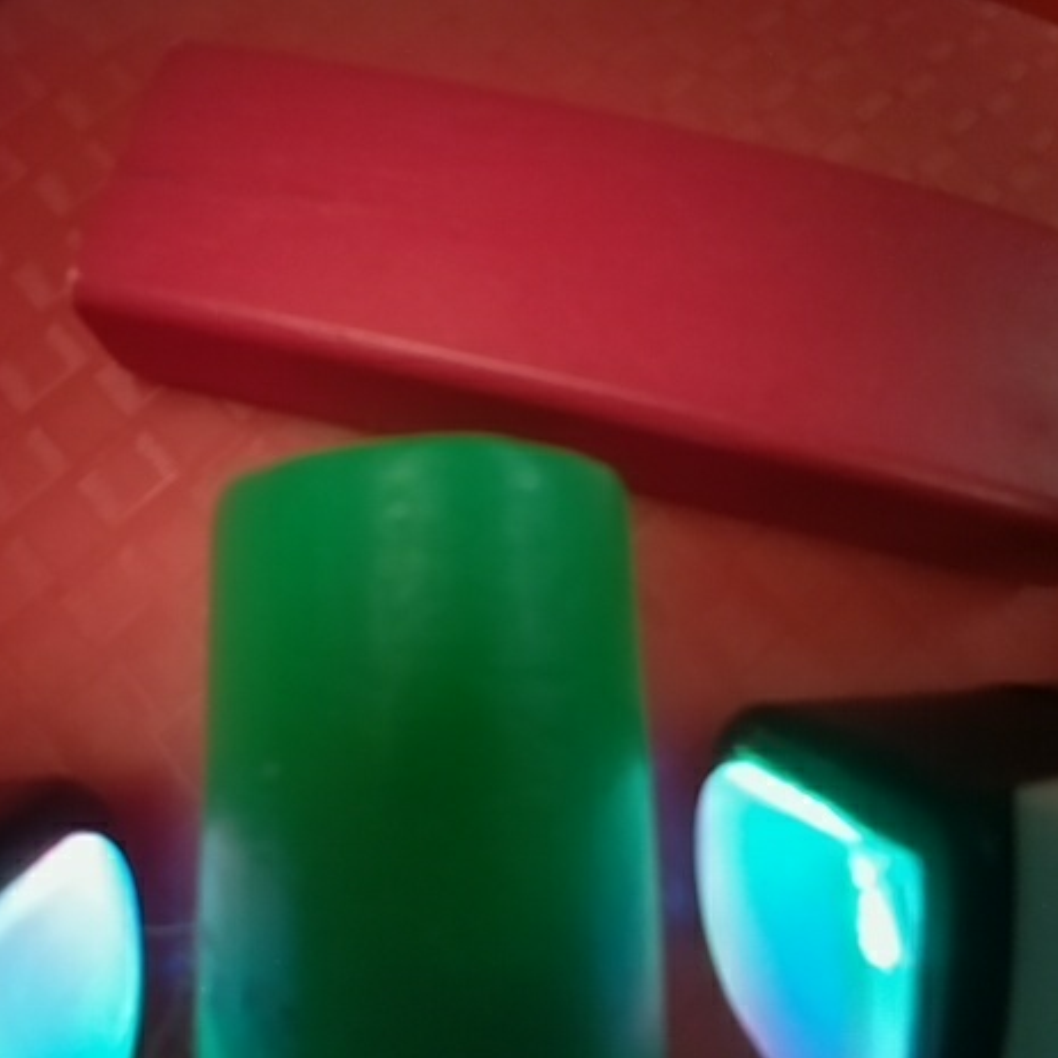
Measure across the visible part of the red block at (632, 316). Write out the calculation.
Real size ≈ 2.9 cm
Endpoints: (601, 455), (675, 132)
Size in pixels = √((675 − 601)² + (455 − 132)²) = 331 px
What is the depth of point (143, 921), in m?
0.069
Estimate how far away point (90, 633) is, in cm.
7.3
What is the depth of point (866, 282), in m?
0.061
